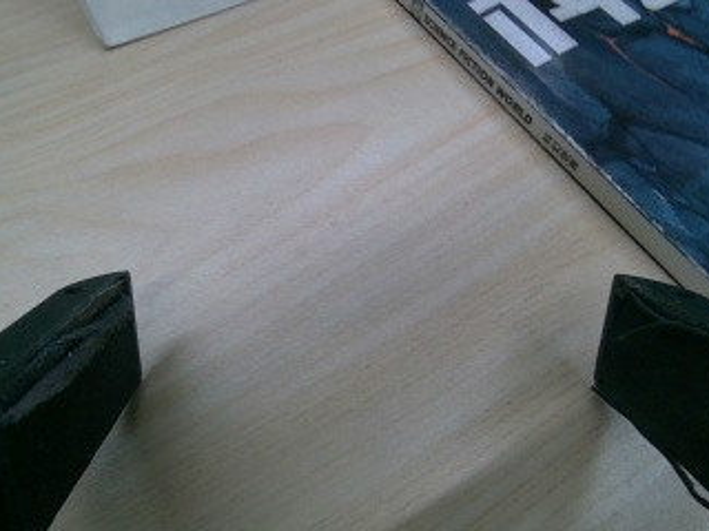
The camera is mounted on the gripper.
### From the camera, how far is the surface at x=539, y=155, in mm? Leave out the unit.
133

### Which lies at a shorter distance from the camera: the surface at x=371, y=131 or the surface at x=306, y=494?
surface at x=306, y=494

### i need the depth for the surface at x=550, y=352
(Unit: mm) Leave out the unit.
110

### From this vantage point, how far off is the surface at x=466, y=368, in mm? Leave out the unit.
107

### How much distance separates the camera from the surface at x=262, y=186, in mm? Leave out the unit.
123

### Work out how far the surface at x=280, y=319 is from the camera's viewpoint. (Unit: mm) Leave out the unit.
109

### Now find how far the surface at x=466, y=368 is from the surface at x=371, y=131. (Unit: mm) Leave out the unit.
67

